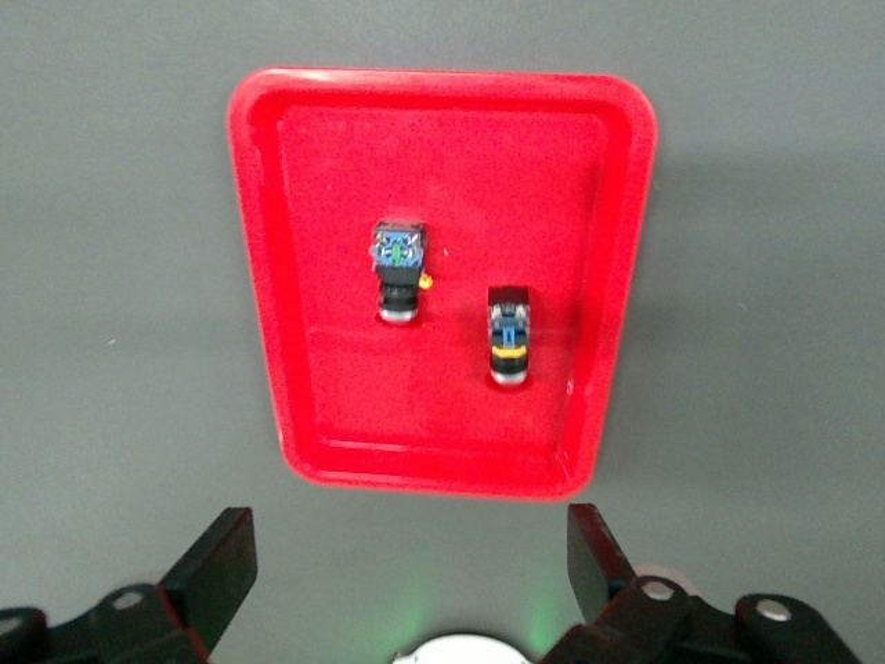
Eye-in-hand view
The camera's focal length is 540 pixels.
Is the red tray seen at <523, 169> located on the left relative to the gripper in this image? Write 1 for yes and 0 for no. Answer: 0
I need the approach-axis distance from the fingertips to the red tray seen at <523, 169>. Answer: 0.211 m from the fingertips.
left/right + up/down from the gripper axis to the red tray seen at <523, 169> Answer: The gripper should go 0.061 m to the right and 0.158 m up.
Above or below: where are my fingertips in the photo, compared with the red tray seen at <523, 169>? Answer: The fingertips appear below the red tray seen at <523, 169> in the photo.
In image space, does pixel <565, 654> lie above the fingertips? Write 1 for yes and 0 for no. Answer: 0.
